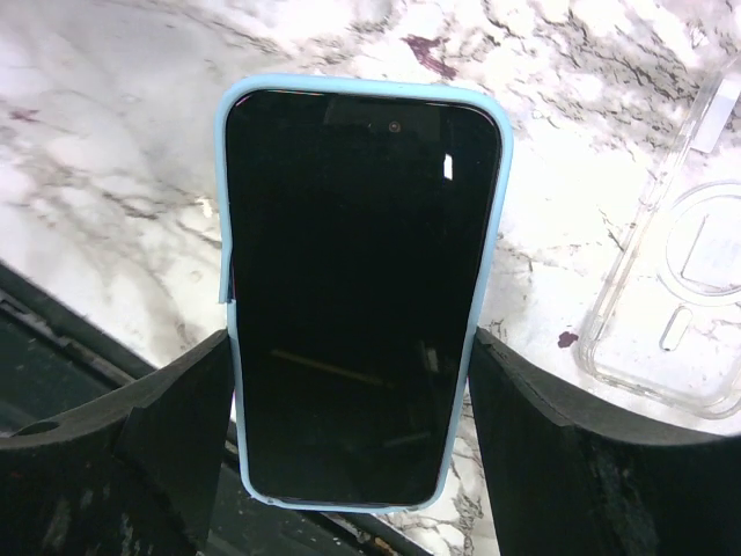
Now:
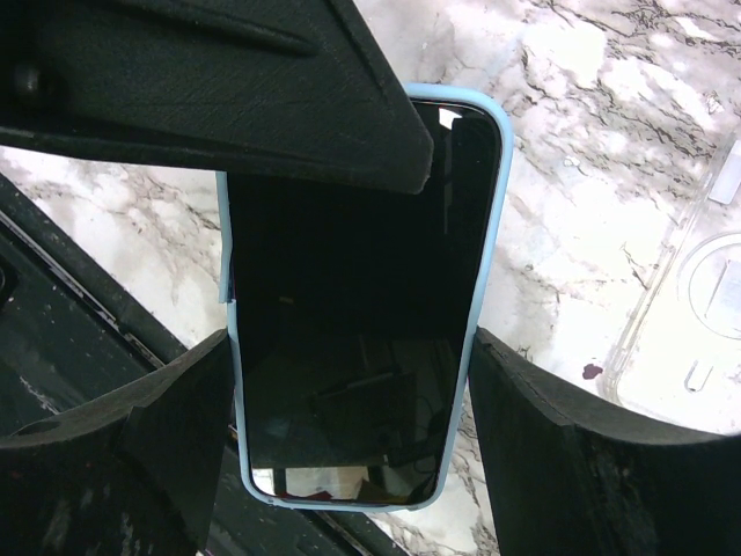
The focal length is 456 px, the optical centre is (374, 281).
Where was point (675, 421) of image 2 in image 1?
[650, 380]
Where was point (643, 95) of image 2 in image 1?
[620, 28]
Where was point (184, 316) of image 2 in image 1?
[123, 317]
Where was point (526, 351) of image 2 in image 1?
[499, 324]
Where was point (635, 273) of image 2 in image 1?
[610, 235]
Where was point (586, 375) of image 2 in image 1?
[561, 344]
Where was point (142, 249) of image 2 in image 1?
[59, 246]
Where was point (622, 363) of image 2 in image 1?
[599, 330]
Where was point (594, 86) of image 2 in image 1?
[565, 19]
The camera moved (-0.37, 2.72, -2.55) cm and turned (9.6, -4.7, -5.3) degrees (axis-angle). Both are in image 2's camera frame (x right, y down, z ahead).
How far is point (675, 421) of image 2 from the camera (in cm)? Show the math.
Match in image 1: (650, 380)
Lens distortion: small
Without the rotation = (650, 380) rotated by (-9.6, 4.7, 5.3) degrees = (707, 503)
Shift in y = 503 - 421 = 82 px
Pixels from centre = 503 - 281 = 222 px
Depth = (focal length · move down - pixels from centre · move ahead) / shift = (456 · 2.72 - 222 · (-2.55)) / 82 = (1240.32 - (-566.1)) / 82 = 1806.42 / 82 = 22.0 cm
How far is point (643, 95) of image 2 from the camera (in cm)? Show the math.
Match in image 1: (620, 28)
Lens distortion: small
Without the rotation = (620, 28) rotated by (-9.6, 4.7, 5.3) degrees = (669, 135)
Shift in y = 135 - 95 = 40 px
Pixels from centre = 135 - 281 = -146 px
Depth = (focal length · move down - pixels from centre · move ahead) / shift = (456 · 2.72 - (-146) · (-2.55)) / 40 = (1240.32 - 372.3) / 40 = 868.02 / 40 = 21.7 cm
